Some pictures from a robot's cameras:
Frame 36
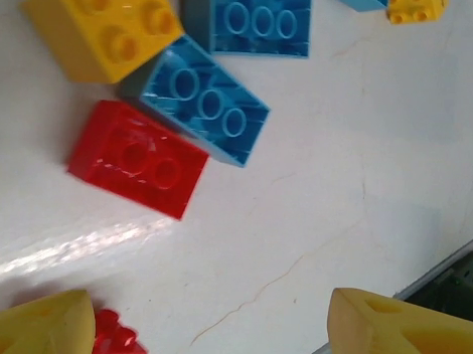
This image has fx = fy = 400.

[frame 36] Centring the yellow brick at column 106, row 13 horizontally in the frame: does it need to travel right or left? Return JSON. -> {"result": "right"}
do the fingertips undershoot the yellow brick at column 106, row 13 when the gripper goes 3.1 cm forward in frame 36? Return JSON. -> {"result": true}
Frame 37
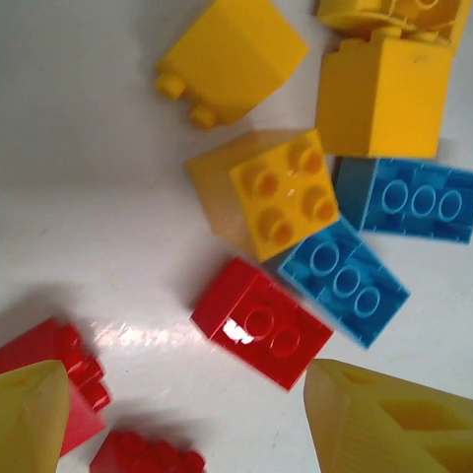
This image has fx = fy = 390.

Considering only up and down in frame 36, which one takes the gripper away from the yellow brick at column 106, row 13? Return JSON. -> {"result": "down"}
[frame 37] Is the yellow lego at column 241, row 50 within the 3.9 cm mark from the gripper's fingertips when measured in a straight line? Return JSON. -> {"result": false}
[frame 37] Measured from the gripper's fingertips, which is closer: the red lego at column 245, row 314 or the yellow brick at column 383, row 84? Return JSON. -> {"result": "red lego"}
